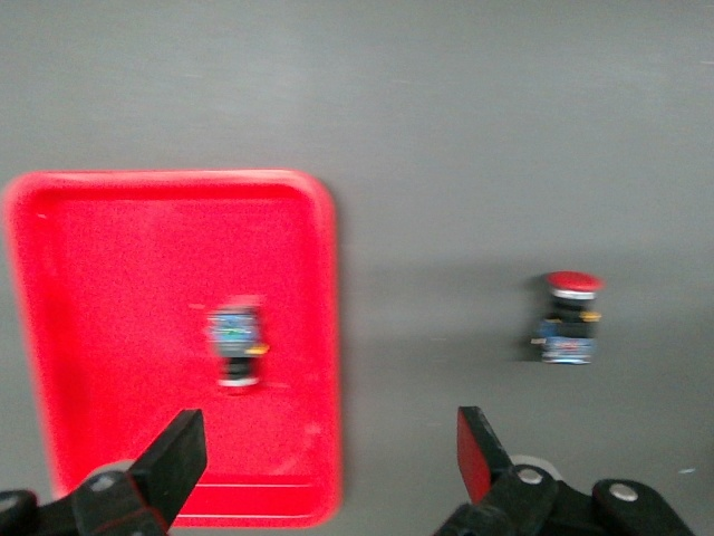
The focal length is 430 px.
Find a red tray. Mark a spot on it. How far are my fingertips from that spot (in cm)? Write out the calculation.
Where the fingertips would meet: at (333, 436), depth: about 16.4 cm
Red tray: at (127, 257), depth: about 37.9 cm
Forward = object depth - fingertip depth = 37.9 - 16.4 = 21.5 cm
Right of the fingertips: about -19.5 cm
Down from the fingertips: about -7.6 cm
Total distance = sqrt(forward^2 + right^2 + down^2) = sqrt(21.5^2 + (-19.5)^2 + (-7.6)^2) = 30.0 cm
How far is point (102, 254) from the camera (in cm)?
37.8
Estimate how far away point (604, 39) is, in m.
0.334
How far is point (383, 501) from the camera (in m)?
0.431
